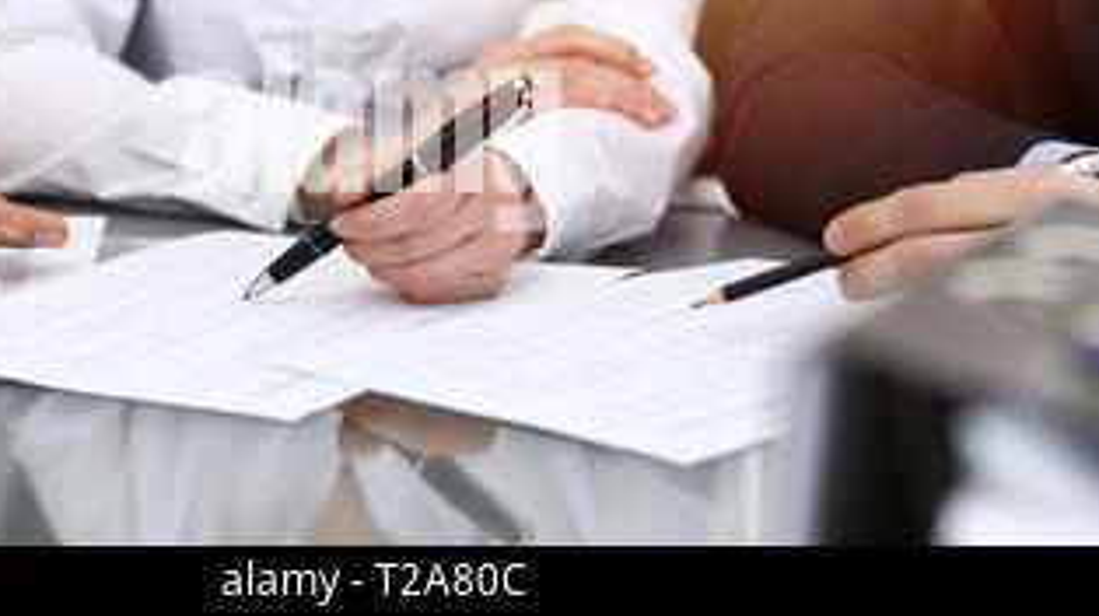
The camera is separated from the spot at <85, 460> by 0.941 m.
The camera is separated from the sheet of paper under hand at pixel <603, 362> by 1.014 m.
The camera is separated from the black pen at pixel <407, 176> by 1.124 m.
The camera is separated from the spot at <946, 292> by 0.741 m.
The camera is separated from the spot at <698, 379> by 0.992 m.
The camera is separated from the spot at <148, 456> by 0.942 m.
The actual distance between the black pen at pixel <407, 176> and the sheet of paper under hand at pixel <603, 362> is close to 0.149 m.
